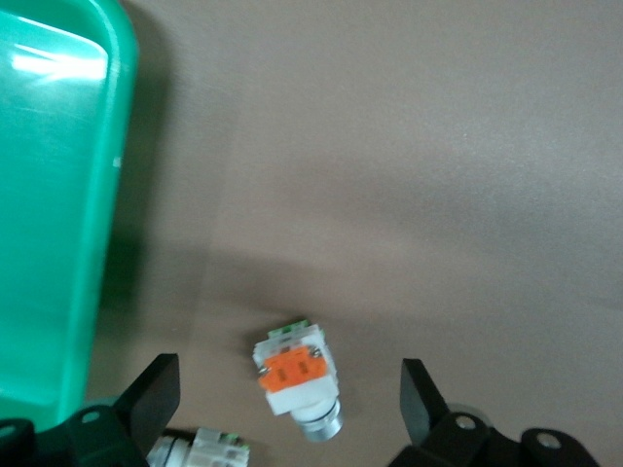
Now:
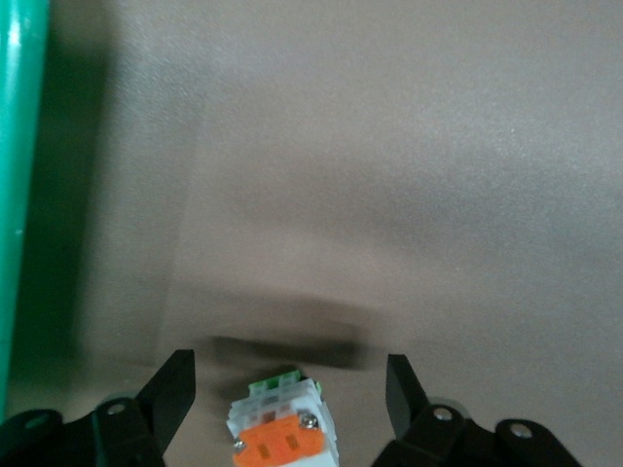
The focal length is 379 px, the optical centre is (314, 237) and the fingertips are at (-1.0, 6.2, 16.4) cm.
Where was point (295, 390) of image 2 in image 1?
[304, 332]
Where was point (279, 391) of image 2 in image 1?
[292, 334]
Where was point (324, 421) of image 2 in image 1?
[326, 354]
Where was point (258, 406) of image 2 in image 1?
[276, 343]
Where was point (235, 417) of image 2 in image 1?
[258, 352]
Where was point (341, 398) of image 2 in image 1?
[341, 344]
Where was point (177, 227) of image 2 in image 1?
[215, 209]
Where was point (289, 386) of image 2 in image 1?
[300, 330]
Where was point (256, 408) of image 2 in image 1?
[275, 345]
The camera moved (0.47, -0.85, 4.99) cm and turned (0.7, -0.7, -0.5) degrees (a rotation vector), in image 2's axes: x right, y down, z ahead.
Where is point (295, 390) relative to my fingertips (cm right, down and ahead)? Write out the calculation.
Match in image 1: (304, 332)
Lens distortion: small
Without the rotation = (304, 332) rotated by (-0.7, 0.7, 0.5) degrees = (308, 337)
Shift in y = 337 - 390 = -53 px
Pixels from centre = 337 - 237 = 100 px
Depth = (focal length · move down - pixels from centre · move ahead) / shift = (379 · (-0.85) - 100 · 4.99) / (-53) = (-322.15 - 499) / (-53) = -821.15 / (-53) = 15.5 cm
Right of the camera = (x - centre x) · depth / focal length = (295 - 314) · 15.5 / 379 = -0.8 cm
Down from the camera = (y - centre y) · depth / focal length = (390 - 237) · 15.5 / 379 = 6.3 cm
Offset = (right, down, depth) - fingertips = (-0.8, 6.3, 15.5) - (-1.0, 6.2, 16.4) = (0.2, 0.1, -0.9) cm
Would closing now pinch that exact spot? yes
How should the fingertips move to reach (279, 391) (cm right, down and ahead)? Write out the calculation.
Match in image 1: (292, 334)
Lens distortion: small
Without the rotation = (292, 334) rotated by (-0.7, 0.7, 0.5) degrees = (296, 339)
Shift in y = 339 - 391 = -52 px
Pixels from centre = 339 - 237 = 102 px
Depth = (focal length · move down - pixels from centre · move ahead) / shift = (379 · (-0.85) - 102 · 4.99) / (-52) = (-322.15 - 508.98) / (-52) = -831.13 / (-52) = 16.0 cm
Right of the camera = (x - centre x) · depth / focal length = (279 - 314) · 16.0 / 379 = -1.5 cm
Down from the camera = (y - centre y) · depth / focal length = (391 - 237) · 16.0 / 379 = 6.5 cm
Offset = (right, down, depth) - fingertips = (-1.5, 6.5, 16.0) - (-1.0, 6.2, 16.4) = (-0.5, 0.3, -0.4) cm
Would closing now pinch that exact spot? yes
